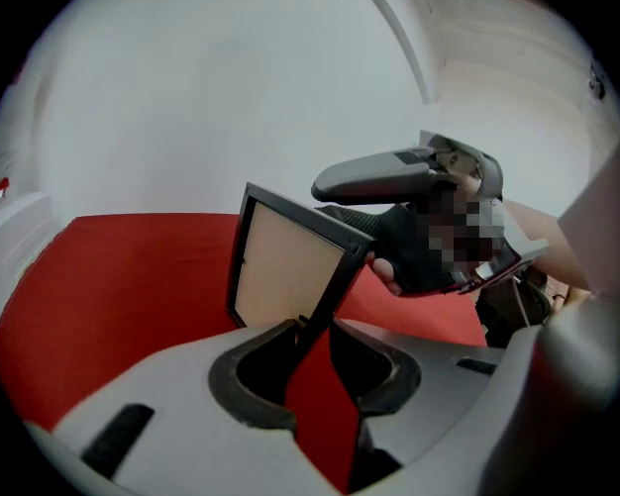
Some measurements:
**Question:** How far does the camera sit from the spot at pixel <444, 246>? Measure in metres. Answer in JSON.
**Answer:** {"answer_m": 0.093}

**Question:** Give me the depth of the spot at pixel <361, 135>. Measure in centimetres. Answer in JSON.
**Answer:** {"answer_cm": 60.4}

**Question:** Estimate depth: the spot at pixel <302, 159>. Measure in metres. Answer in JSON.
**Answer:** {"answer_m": 0.511}

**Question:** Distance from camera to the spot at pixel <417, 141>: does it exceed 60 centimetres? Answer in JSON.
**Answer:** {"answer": true}

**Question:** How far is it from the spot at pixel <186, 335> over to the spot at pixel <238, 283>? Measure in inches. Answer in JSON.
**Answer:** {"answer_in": 3.3}

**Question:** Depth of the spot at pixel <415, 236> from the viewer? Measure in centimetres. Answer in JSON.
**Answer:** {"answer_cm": 10.2}

